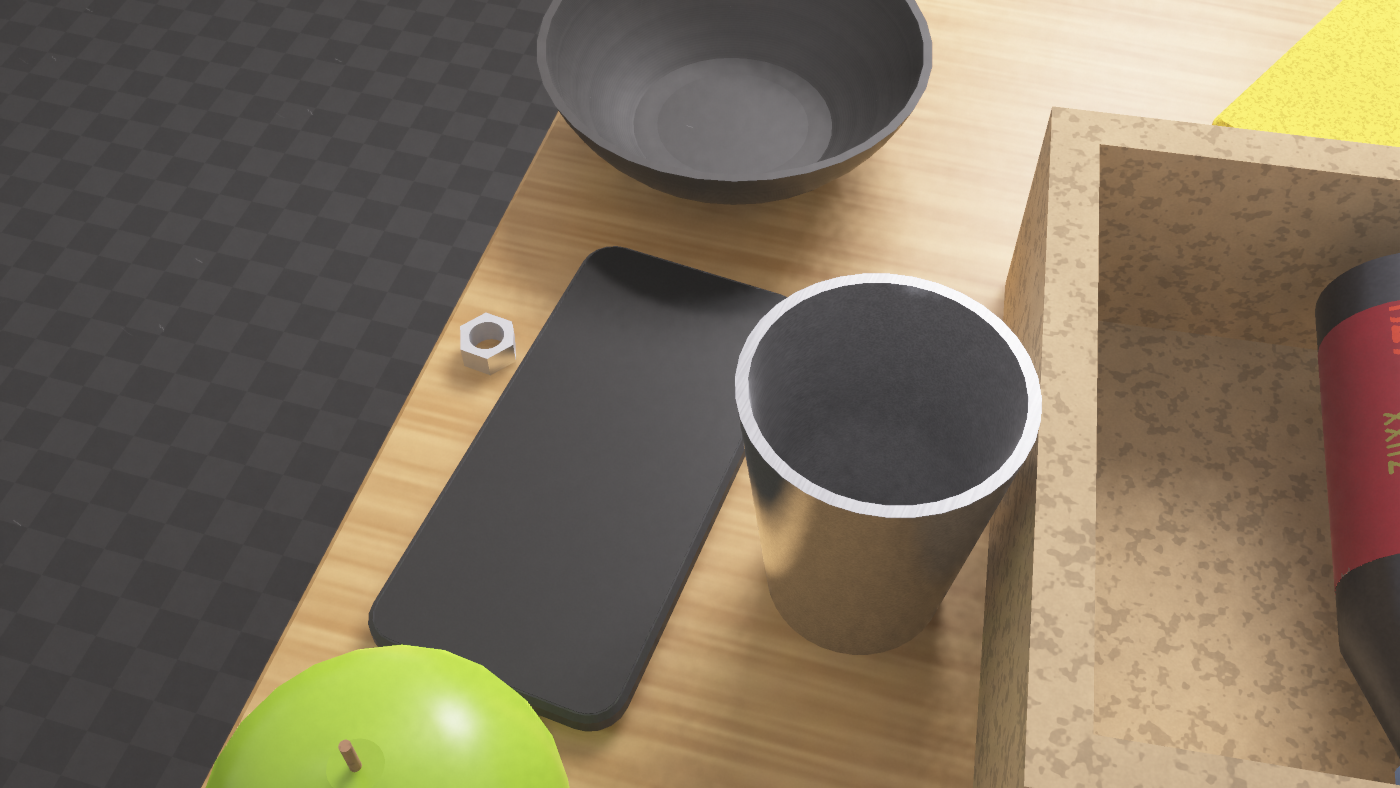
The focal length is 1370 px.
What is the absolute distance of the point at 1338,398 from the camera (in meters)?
0.358

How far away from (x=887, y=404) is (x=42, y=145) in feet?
4.988

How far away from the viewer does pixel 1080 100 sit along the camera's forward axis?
499 millimetres

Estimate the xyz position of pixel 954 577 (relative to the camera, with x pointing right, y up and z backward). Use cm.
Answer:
(6.4, -4.6, -34.6)

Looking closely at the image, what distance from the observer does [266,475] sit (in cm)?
133.0

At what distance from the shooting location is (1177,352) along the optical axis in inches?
16.73

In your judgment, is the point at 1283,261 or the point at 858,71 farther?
the point at 858,71

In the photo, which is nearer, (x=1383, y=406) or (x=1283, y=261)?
(x=1383, y=406)

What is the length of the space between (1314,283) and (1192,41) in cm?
15.3

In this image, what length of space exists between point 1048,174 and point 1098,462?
8.7 cm

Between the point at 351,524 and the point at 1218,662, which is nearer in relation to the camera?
the point at 1218,662

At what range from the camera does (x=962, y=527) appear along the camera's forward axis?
0.306 meters

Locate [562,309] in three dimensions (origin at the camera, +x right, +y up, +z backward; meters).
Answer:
(-0.043, 0.026, -0.429)

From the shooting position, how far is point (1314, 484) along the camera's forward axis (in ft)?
1.298

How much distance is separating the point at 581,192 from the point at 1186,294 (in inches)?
7.87

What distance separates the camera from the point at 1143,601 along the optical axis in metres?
0.373

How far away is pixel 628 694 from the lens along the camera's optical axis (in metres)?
0.353
